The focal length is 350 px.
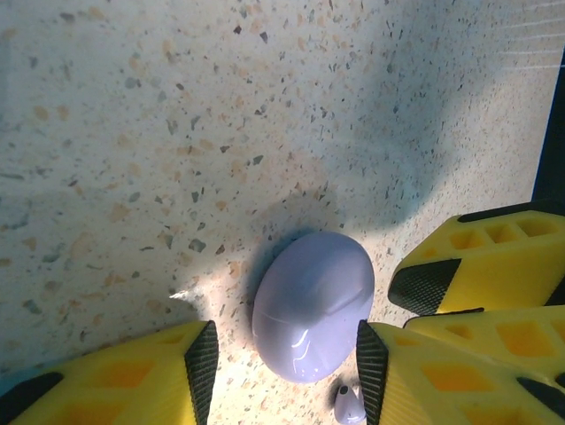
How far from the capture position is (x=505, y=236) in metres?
0.125

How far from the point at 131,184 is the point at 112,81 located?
0.020 m

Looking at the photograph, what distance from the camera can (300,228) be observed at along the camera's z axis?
11.6 centimetres

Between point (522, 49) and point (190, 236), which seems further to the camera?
point (522, 49)

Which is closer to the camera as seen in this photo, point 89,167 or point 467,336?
point 89,167

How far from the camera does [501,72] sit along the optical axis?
23.8 cm

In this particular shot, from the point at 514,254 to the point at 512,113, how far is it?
229mm

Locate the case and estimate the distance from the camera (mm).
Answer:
[313, 303], 96 mm

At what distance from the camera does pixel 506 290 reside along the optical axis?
0.395 ft

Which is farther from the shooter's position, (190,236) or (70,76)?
(190,236)

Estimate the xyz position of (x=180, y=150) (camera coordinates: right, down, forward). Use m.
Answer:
(-0.023, -0.014, 0.078)

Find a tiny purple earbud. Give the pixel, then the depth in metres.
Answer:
[350, 404], 0.157 metres

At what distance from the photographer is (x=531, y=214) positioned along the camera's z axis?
0.125 m

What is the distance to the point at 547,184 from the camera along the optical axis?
1.640ft

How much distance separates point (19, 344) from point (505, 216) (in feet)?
0.488

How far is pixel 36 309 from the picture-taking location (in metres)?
0.064

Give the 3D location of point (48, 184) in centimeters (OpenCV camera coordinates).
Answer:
(-4.2, -0.5, 6.1)

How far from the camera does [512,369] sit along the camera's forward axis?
0.210 ft
